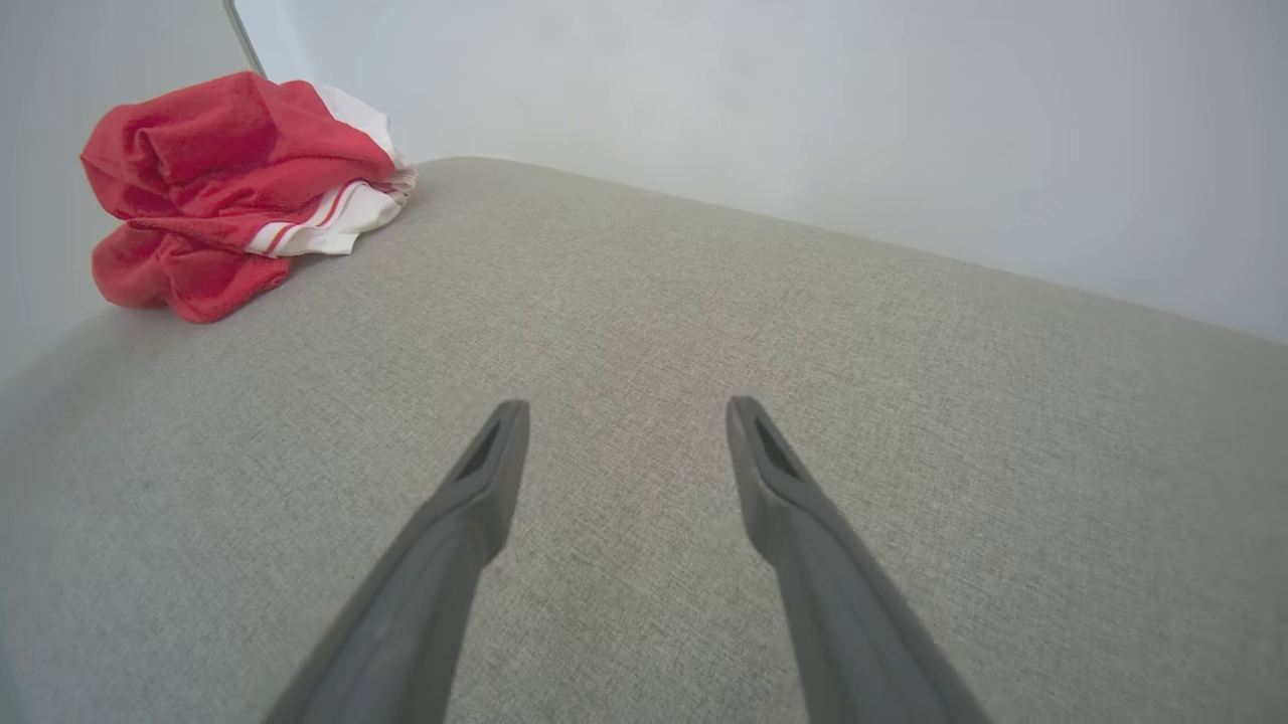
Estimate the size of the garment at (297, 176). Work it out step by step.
Real span ≈ 18.0 cm
Edge pixels: (119, 227), (396, 149)
Apparent span = √((396 − 119)² + (227 − 149)²) = 288 px
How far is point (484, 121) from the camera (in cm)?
71.3
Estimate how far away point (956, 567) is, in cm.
16.4
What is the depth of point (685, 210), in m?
0.384
